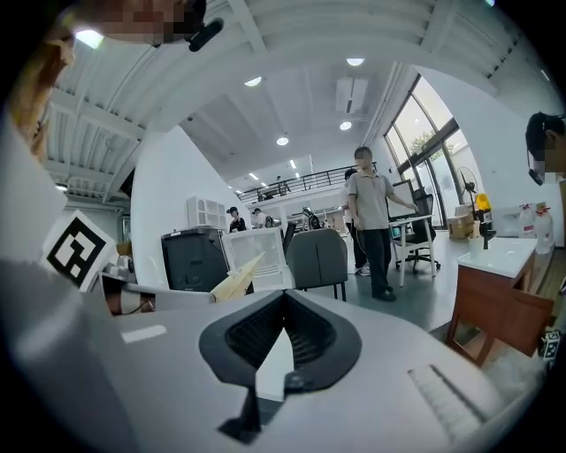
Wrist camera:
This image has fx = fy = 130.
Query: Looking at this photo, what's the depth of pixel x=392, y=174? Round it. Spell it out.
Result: fourteen feet
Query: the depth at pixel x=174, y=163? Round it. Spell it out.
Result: seven feet
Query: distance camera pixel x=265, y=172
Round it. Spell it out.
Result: twenty-one feet
